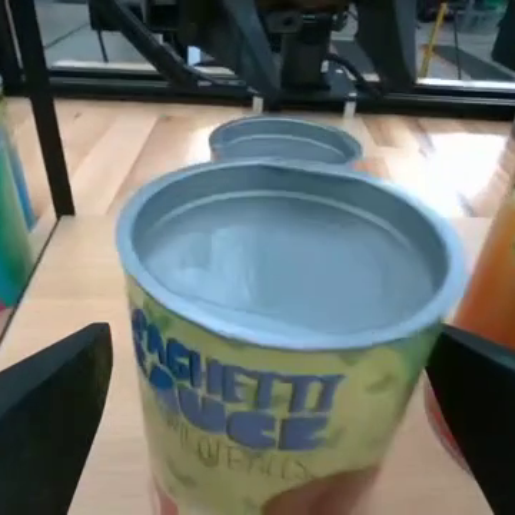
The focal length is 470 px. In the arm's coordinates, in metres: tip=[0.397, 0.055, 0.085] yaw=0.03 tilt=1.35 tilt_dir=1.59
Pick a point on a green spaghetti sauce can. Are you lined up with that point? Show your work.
Green spaghetti sauce can: at (293, 263)
Spot straight below the gripper: (276, 339)
Gap right in the image ≈ 0.002 m
Gap up in the image ≈ 0.004 m
Image right, in the arm's axes = (cos(yaw), sin(yaw)) = (cos(0.03), sin(0.03)) = (1.000, 0.030)
Image up, in the arm's axes = (-sin(yaw), cos(yaw)) = (-0.030, 1.000)
Move = gap right × image right + gap up × image up = 0.002 × (1.000, 0.030) + 0.004 × (-0.030, 1.000) = (0.002, 0.004) m
Goal = tip + move = (0.397, 0.055) + (0.002, 0.004) = (0.399, 0.059) m
Distance to move = √(0.002² + 0.004²) = 0.004 m
Lined up (within 0.02 m)? 0.004 < 0.02, so yes
